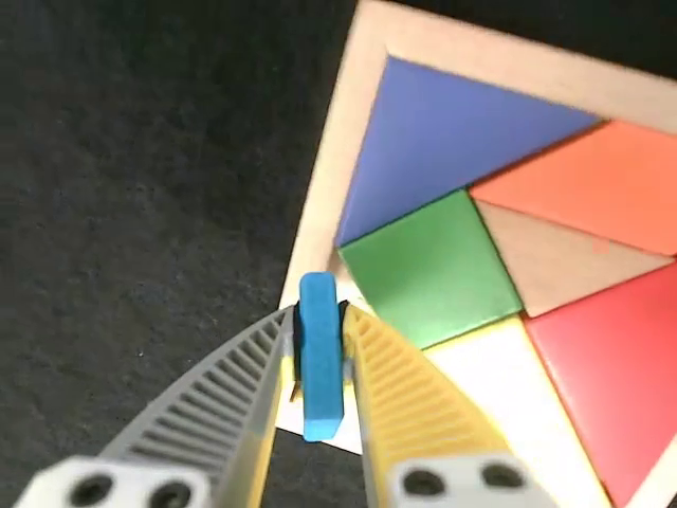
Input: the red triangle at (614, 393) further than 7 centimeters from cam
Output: yes
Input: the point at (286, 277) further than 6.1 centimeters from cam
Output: yes
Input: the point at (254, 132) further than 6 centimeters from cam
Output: yes
